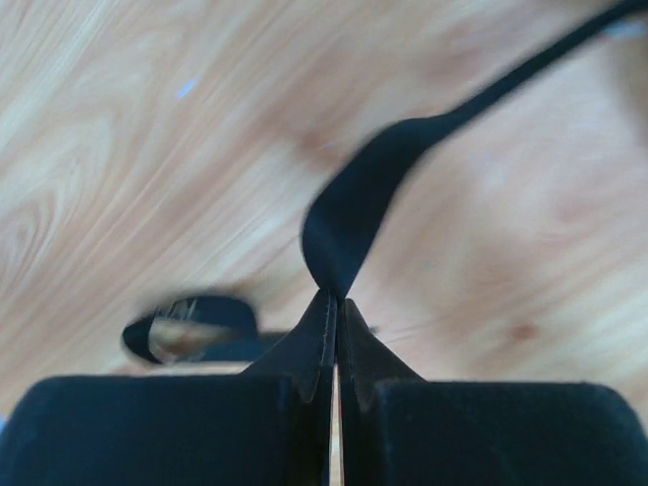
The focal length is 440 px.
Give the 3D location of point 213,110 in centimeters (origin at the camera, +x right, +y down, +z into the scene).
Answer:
(-6.3, -7.5, 25.2)

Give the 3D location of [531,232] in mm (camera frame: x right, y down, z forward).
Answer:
(120, -6, 248)

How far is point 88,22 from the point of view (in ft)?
0.808

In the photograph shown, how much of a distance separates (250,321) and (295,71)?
156 millimetres

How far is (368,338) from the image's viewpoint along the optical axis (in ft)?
0.328

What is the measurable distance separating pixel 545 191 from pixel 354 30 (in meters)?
0.137

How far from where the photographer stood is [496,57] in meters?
0.225

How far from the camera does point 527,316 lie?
0.864 feet

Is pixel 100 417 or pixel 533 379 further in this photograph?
pixel 533 379

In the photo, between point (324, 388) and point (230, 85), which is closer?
point (324, 388)

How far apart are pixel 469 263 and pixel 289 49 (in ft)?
0.523

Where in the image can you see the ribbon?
(354, 207)

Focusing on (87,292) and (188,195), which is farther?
(87,292)

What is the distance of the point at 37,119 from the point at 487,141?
264 millimetres

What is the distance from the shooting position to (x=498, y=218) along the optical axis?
0.249m

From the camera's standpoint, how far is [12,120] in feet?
0.881

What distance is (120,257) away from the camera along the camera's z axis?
28.6 centimetres

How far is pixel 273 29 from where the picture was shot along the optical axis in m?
0.235
